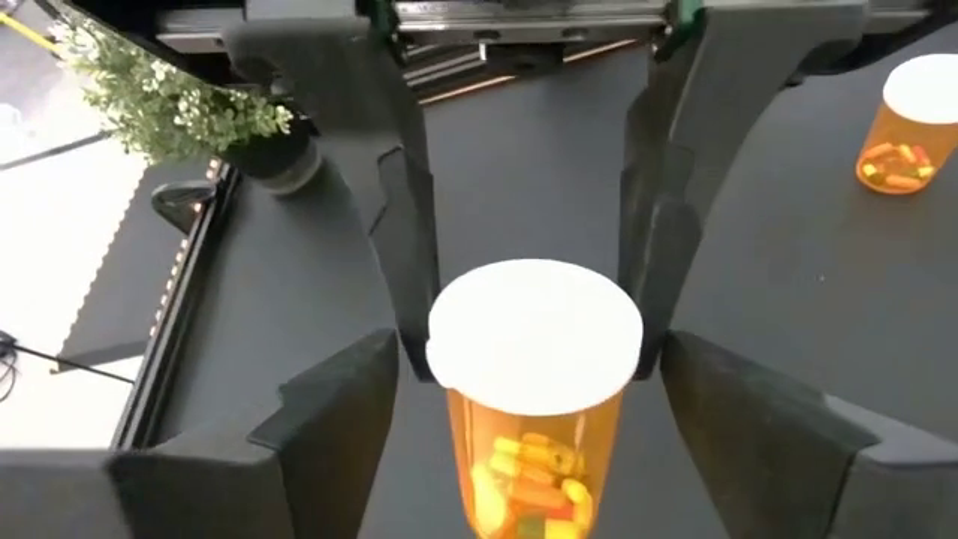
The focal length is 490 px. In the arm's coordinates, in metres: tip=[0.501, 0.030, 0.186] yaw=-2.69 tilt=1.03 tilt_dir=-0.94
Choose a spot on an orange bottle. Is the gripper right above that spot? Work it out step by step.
Orange bottle: at (533, 404)
Spot straight below the gripper: (528, 358)
Offset right in the image: about 0.004 m
Offset up in the image: about -0.017 m
Image right, in the arm's axes = (cos(yaw), sin(yaw)) = (cos(-2.69), sin(-2.69)) = (-0.900, -0.436)
Image up, in the arm's axes = (-sin(yaw), cos(yaw)) = (0.436, -0.900)
Move = offset right * image right + offset up * image up = 0.004 * (-0.900, -0.436) + (-0.017) * (0.436, -0.900) = (-0.011, 0.014) m
Goal = tip + move = (0.501, 0.030) + (-0.011, 0.014) = (0.490, 0.044) m
Distance to move = sqrt((-0.011)^2 + 0.014^2) = 0.018 m
Lined up (within 0.02 m)? 0.018 < 0.02, so yes
